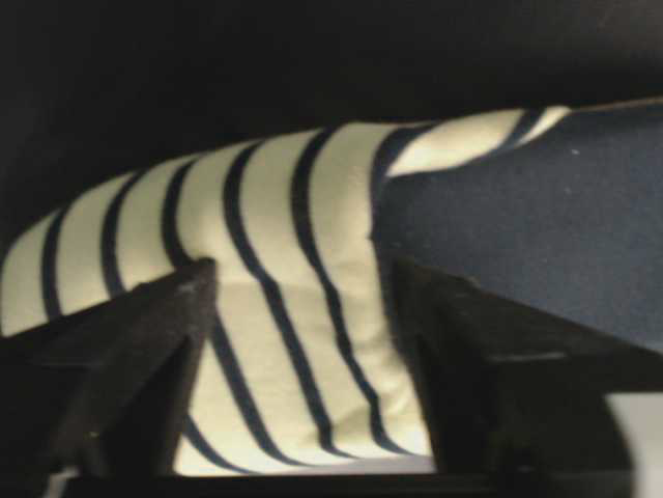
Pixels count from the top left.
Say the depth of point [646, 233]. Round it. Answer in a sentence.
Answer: From the look of it, point [646, 233] is 18 cm from the camera.
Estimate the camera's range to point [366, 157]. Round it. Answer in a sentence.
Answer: The depth at point [366, 157] is 17 cm.
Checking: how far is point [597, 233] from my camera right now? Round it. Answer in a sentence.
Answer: In this image, the depth of point [597, 233] is roughly 18 cm.
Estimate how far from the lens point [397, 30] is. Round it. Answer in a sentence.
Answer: From the viewpoint of this photo, point [397, 30] is 17 cm away.
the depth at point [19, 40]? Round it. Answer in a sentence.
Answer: Point [19, 40] sits 17 cm from the camera.
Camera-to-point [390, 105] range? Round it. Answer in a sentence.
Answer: Relative to the camera, point [390, 105] sits at a depth of 18 cm.
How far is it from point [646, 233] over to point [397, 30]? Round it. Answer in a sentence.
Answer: Measured in 3D, the distance from point [646, 233] to point [397, 30] is 9 cm.
